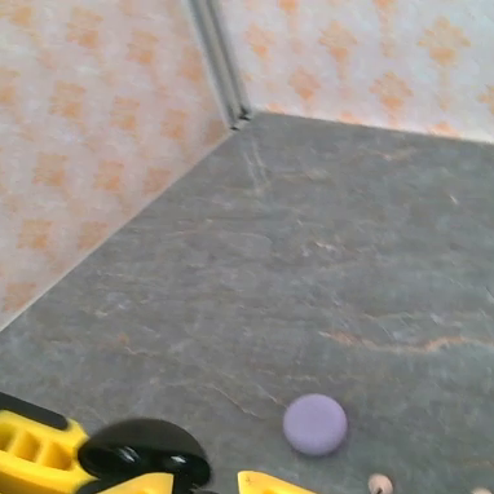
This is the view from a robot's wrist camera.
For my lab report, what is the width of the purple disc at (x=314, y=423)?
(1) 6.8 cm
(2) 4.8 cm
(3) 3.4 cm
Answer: 2
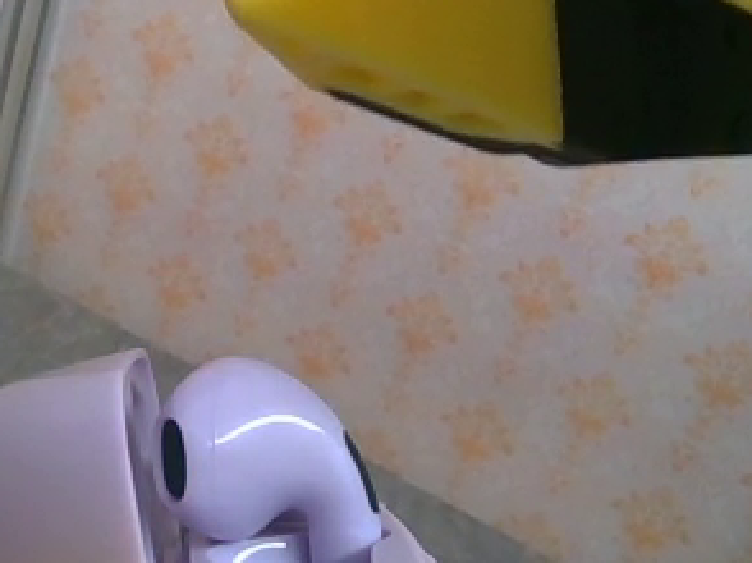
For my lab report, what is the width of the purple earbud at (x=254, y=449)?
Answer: 1.4 cm
